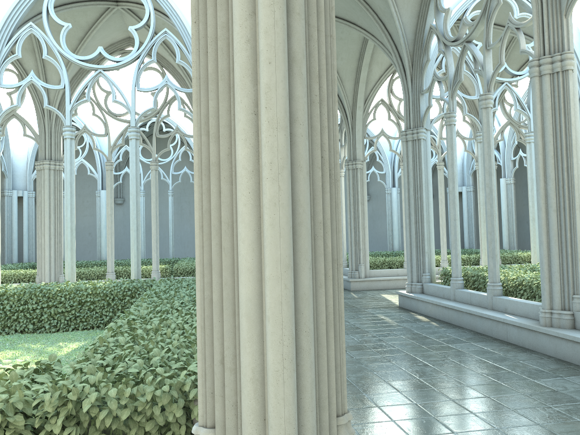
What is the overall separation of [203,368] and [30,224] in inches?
896

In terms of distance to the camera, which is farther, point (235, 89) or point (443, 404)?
point (443, 404)

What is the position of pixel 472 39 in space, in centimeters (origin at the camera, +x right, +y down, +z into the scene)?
(339, -330, 933)

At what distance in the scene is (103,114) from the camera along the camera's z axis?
14.9 meters

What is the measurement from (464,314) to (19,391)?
25.5 ft

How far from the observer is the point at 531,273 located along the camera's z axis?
8.62 meters

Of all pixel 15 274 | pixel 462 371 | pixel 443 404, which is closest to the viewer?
pixel 443 404

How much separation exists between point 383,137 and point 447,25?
16.1m

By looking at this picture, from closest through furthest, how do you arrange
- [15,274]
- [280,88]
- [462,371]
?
[280,88], [462,371], [15,274]

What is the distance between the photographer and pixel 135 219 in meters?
10.4

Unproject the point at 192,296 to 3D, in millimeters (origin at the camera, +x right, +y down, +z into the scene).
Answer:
(-1302, 1053, 6692)

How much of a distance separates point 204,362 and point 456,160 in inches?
342

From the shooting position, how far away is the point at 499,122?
22867mm

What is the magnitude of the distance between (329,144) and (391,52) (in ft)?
33.1

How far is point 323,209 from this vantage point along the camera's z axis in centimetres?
236

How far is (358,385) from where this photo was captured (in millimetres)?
5574

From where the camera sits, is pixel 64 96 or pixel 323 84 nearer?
pixel 323 84

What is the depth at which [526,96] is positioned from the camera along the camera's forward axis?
68.0 ft

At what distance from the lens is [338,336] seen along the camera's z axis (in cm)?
239

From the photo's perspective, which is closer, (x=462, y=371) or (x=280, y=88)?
(x=280, y=88)

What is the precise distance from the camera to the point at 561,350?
6.47 m

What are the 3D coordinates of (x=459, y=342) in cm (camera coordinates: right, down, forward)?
(259, 191, 767)

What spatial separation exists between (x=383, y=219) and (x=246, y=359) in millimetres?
27943
